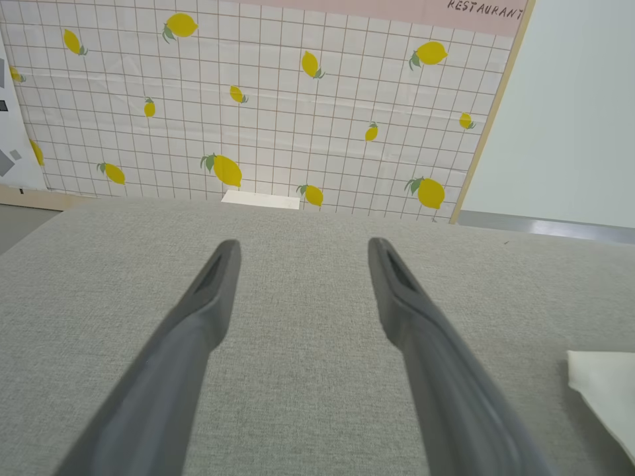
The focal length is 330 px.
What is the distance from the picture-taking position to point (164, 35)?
0.696 meters

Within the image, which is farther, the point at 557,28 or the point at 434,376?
the point at 557,28

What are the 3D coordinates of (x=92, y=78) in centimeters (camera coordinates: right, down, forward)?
(-55.2, -39.3, 73.7)

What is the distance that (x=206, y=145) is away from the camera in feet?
2.742

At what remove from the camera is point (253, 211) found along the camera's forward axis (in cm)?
40.9

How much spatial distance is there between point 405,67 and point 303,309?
2.262 feet

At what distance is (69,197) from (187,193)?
0.368 m

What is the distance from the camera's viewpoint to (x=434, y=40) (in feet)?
2.365

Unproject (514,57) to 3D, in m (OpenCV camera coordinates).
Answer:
(0.440, -0.405, 0.741)

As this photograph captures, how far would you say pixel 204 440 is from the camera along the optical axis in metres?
0.180

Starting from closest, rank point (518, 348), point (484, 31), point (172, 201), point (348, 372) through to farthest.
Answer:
point (348, 372)
point (518, 348)
point (172, 201)
point (484, 31)

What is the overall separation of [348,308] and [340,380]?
0.068 m

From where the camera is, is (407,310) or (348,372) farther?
(348,372)

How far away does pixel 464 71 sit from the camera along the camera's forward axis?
75.4 cm

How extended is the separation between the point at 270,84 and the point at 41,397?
0.743 meters

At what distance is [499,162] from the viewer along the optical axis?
105.3 centimetres

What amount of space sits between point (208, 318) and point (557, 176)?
51.03 inches

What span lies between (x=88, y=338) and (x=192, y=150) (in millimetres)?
712

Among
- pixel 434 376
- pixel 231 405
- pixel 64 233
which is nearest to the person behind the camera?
pixel 434 376

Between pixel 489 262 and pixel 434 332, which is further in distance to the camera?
pixel 489 262

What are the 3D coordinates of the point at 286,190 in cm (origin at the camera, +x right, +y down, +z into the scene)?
(-8.7, -13.4, 90.9)

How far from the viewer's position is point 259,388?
0.209m

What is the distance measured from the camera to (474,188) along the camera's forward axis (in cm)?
109.6
